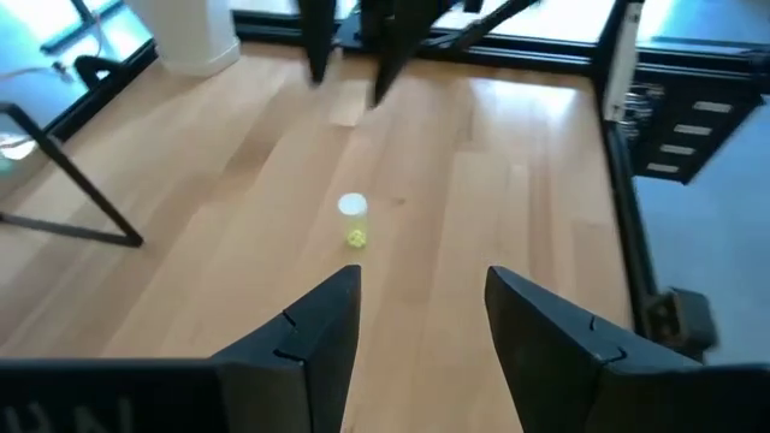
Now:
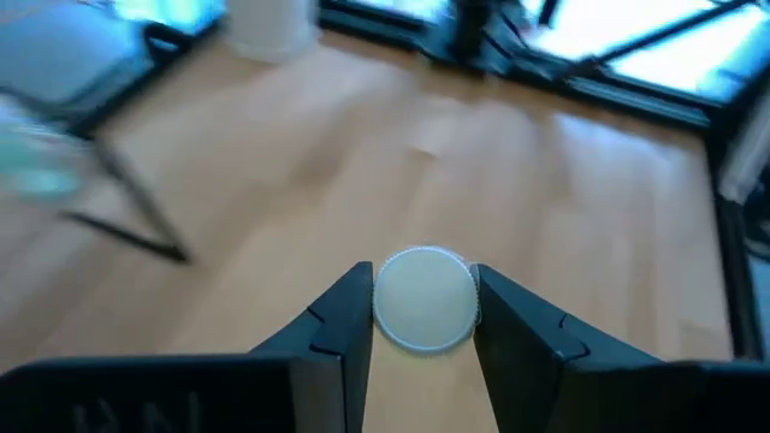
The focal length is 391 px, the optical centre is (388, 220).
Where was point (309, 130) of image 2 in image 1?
[240, 125]
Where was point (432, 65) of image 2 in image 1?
[344, 54]
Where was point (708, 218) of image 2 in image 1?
[595, 139]
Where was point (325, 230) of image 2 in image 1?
[259, 201]
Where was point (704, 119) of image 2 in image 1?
[585, 58]
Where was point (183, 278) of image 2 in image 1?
[137, 260]
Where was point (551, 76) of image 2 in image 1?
[449, 46]
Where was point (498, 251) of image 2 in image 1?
[413, 194]
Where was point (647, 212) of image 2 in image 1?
[543, 142]
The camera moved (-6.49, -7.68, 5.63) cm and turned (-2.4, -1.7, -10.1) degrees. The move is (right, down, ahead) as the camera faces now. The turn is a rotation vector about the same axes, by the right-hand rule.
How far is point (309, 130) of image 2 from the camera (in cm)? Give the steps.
In image 1: (240, 125)
Lens distortion: small
Corrected for the turn = (240, 125) rotated by (2.4, 1.7, 10.1) degrees = (272, 85)
Disparity in y = 85 - 130 = -45 px
Pixels from centre = 85 - 220 = -135 px
Depth = (focal length · move down - pixels from centre · move ahead) / disparity = (391 · (-7.68) - (-135) · 5.63) / (-45) = (-3002.88 - (-760.05)) / (-45) = -2242.83 / (-45) = 49.8 cm
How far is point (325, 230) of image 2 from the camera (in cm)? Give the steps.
In image 1: (259, 201)
Lens distortion: small
Corrected for the turn = (259, 201) rotated by (2.4, 1.7, 10.1) degrees = (278, 164)
Disparity in y = 164 - 230 = -66 px
Pixels from centre = 164 - 220 = -56 px
Depth = (focal length · move down - pixels from centre · move ahead) / disparity = (391 · (-7.68) - (-56) · 5.63) / (-66) = (-3002.88 - (-315.28)) / (-66) = -2687.6 / (-66) = 40.7 cm
